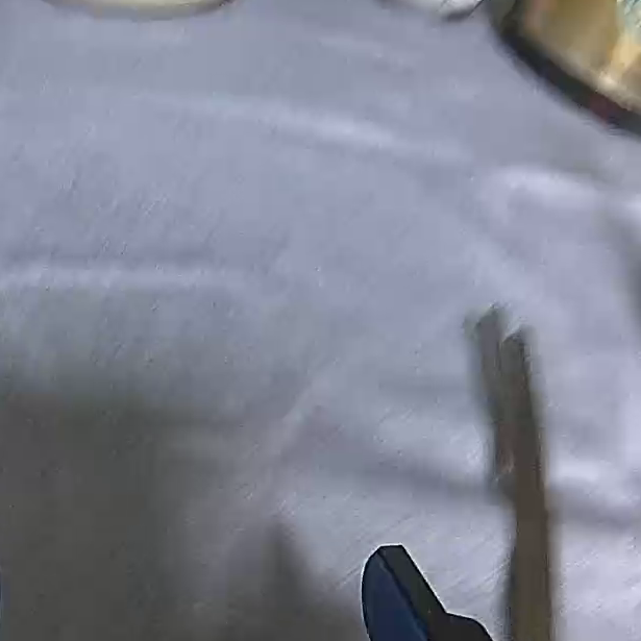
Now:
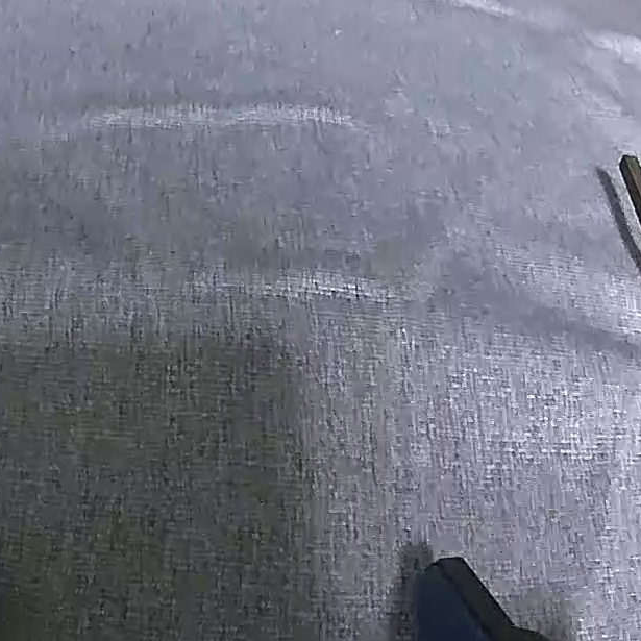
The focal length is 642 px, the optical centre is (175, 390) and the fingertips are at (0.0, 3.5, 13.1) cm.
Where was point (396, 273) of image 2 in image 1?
[258, 430]
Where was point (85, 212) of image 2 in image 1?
[11, 366]
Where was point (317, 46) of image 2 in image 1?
[224, 199]
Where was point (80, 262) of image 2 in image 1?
[4, 412]
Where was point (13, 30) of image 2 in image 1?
out of view
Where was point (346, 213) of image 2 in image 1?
[224, 371]
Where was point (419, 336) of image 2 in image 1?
[271, 484]
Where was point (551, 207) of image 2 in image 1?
[412, 359]
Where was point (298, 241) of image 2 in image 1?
[181, 397]
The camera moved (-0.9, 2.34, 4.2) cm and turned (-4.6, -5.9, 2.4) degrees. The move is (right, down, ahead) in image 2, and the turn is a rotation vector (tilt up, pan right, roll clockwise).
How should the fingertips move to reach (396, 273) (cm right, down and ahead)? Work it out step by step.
Match in image 1: (258, 430)
Lens distortion: noticeable, but triangulation still works here
Without the rotation = (258, 430) rotated by (4.6, 5.9, -2.4) degrees = (327, 374)
Shift in y = 374 - 273 = 101 px
Pixels from centre = 374 - 390 = -16 px
Depth = (focal length * move down - pixels from centre * move ahead) / shift = (642 * 2.34 - (-16) * 4.2) / 101 = (1502.28 - (-67.2)) / 101 = 1569.48 / 101 = 15.5 cm
Right of the camera ~ 5.6 cm
Down from the camera ~ -3.0 cm
From the fingertips = (right, down, depth) - fingertips = (5.6, -3.0, 15.5) - (0.0, 3.5, 13.1) = (5.6, -6.5, 2.4) cm
Between the fingers? no
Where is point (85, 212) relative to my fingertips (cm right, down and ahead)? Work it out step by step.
Match in image 1: (11, 366)
Lens distortion: small
Without the rotation = (11, 366) rotated by (4.6, 5.9, -2.4) degrees = (77, 321)
Shift in y = 321 - 212 = 109 px
Pixels from centre = 321 - 390 = -69 px
Depth = (focal length * move down - pixels from centre * move ahead) / shift = (642 * 2.34 - (-69) * 4.2) / 109 = (1502.28 - (-289.8)) / 109 = 1792.08 / 109 = 16.4 cm
Right of the camera ~ -2.4 cm
Down from the camera ~ -4.7 cm
From the fingertips = (right, down, depth) - fingertips = (-2.4, -4.7, 16.4) - (0.0, 3.5, 13.1) = (-2.4, -8.2, 3.3) cm
Between the fingers? no
